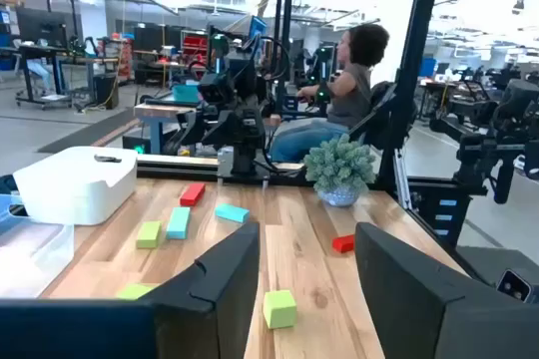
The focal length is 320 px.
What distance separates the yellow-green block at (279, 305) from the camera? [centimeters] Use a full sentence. Measured from the camera, the yellow-green block at (279, 305) is 35.9 centimeters away.
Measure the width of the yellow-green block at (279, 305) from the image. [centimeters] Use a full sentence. The width of the yellow-green block at (279, 305) is 3.6 centimeters.
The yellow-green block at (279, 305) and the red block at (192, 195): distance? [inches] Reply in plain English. Straight-line distance, the yellow-green block at (279, 305) to the red block at (192, 195): 14.0 inches.
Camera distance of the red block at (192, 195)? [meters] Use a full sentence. In camera coordinates, the red block at (192, 195) has a depth of 0.645 meters.
